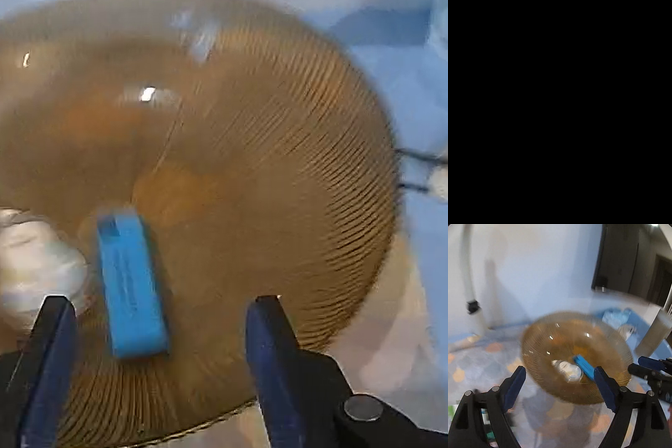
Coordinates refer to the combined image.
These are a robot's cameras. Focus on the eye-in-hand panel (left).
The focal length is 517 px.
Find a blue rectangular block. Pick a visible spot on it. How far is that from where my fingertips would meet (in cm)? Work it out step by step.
Where the fingertips would meet: at (159, 318), depth ≈ 12.9 cm
Blue rectangular block: at (132, 289), depth ≈ 23.7 cm
Forward = object depth - fingertip depth = 23.7 - 12.9 = 10.8 cm
Right of the fingertips ≈ -1.2 cm
Down from the fingertips ≈ 1.6 cm
Total distance = √(forward² + right² + down²) = √(10.8² + (-1.2)² + 1.6²) = 11.0 cm
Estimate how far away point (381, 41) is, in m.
0.375
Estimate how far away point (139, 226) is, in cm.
26.4
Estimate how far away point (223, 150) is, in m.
0.301
